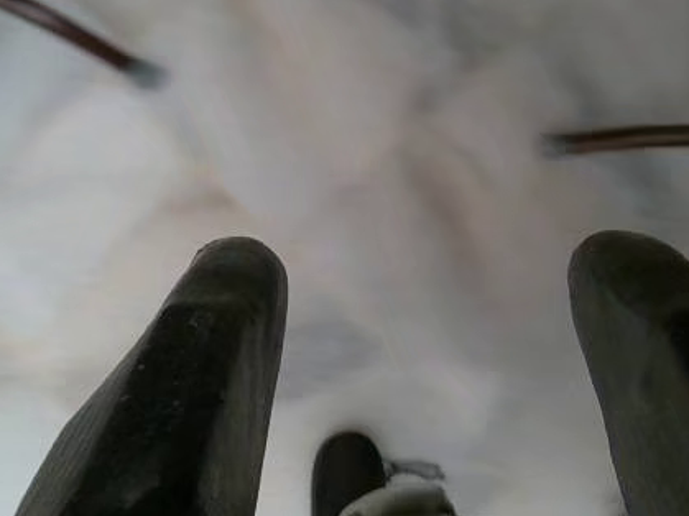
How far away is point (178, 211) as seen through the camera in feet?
2.285

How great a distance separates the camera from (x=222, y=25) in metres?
0.772

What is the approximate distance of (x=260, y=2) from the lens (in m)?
0.777

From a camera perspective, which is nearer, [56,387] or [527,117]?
[56,387]

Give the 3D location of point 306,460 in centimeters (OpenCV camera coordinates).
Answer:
(-3.5, 19.5, 65.3)

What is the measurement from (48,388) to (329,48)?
0.465 m

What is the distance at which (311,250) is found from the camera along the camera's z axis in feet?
2.260

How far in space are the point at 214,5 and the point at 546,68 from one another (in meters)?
0.396

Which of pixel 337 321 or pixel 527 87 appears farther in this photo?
pixel 527 87

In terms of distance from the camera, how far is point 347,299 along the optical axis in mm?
677

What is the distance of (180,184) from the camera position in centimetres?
70.7

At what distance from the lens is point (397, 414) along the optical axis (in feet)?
2.161

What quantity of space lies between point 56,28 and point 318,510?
530 mm

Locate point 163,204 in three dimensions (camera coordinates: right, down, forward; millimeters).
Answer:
(-184, -55, 699)

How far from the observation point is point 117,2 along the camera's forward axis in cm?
78.3

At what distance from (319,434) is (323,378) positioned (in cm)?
5.3

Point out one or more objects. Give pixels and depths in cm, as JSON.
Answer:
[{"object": "pale floor", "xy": [351, 61], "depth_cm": 76.4}]
